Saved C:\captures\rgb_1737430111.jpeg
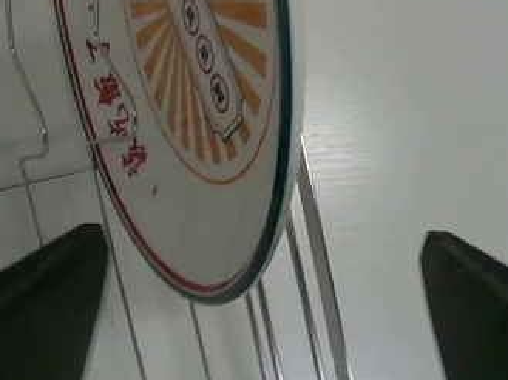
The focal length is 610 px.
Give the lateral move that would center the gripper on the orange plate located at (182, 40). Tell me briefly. Roughly 2.0 centimeters left for the orange plate located at (182, 40).
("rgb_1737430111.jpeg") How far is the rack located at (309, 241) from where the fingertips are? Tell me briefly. 19.3 centimeters, roughly.
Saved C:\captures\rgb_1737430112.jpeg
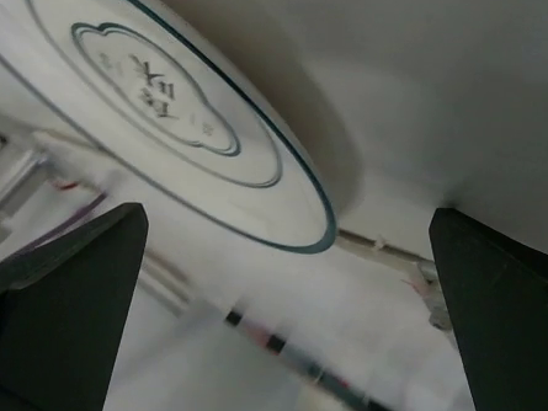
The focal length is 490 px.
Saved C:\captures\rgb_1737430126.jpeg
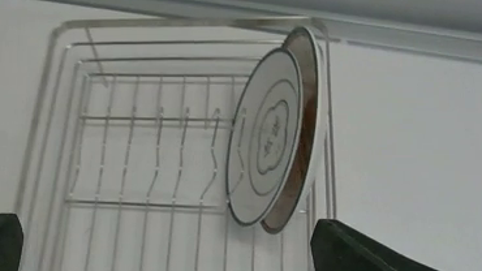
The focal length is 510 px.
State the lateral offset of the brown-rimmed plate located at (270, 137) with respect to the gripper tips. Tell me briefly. 10.1 centimeters right, approximately.
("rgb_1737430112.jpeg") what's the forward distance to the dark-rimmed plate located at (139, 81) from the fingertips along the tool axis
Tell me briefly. 6.1 centimeters from the fingertips.
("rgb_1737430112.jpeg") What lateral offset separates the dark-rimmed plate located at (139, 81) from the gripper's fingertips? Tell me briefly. 5.6 centimeters left, roughly.
